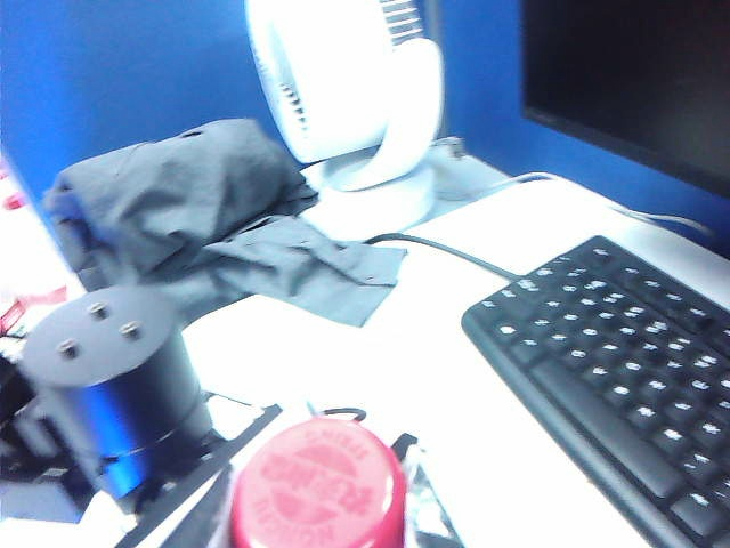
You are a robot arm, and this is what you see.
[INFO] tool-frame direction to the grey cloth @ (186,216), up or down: down
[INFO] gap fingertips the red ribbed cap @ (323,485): 1.4 centimetres
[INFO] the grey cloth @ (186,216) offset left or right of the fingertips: left by 17.4 centimetres
